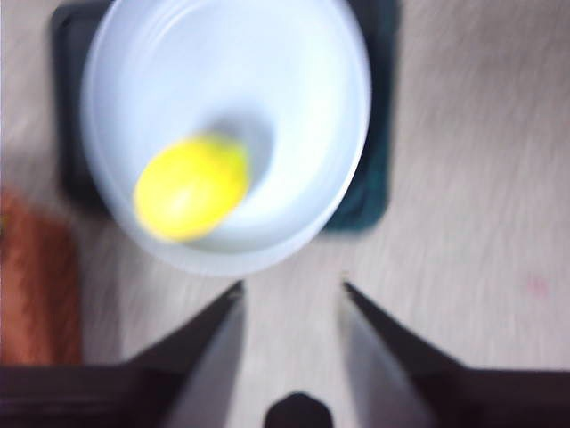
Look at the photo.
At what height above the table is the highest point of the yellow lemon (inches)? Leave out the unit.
2.4

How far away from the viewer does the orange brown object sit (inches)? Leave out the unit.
11.1

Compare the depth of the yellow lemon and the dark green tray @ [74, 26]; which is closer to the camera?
yellow lemon

